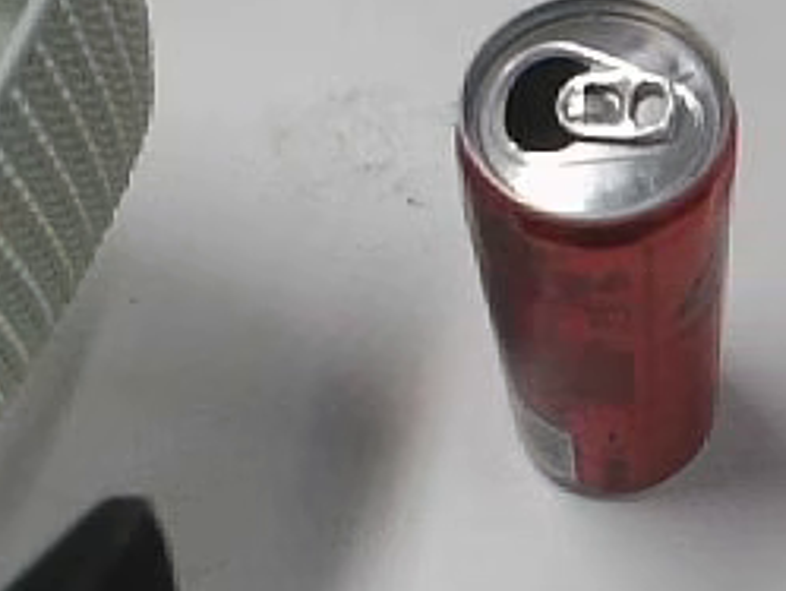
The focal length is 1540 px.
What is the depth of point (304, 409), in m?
0.420
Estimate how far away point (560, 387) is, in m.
0.345
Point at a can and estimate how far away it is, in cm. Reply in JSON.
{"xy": [601, 115], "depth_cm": 29.3}
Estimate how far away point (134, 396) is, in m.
0.426
